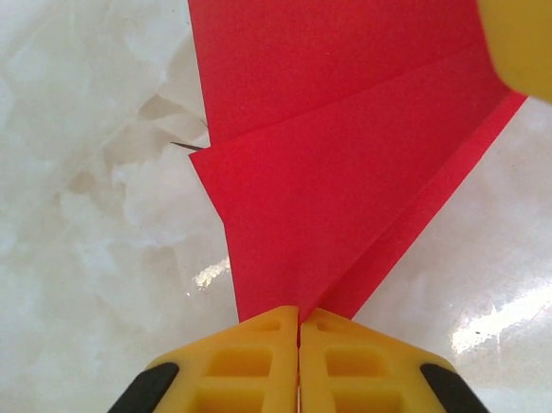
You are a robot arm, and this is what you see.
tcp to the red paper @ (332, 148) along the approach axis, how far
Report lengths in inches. 1.4 in
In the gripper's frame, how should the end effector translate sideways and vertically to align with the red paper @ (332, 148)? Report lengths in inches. 0.4 in to the right, then 1.4 in up
